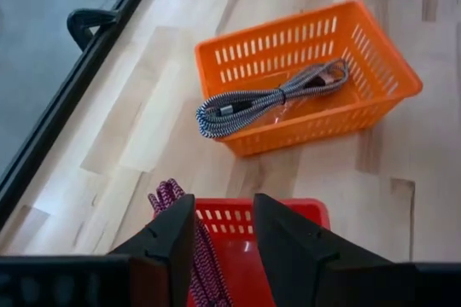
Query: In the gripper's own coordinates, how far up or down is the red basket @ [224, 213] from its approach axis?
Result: 2 inches down
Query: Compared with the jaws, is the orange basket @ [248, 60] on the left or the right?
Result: right
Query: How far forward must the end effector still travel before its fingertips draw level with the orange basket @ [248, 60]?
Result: 8 inches
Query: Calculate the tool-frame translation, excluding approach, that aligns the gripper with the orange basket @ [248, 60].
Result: 2 inches right, 2 inches up
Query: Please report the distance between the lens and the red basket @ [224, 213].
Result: 8 inches
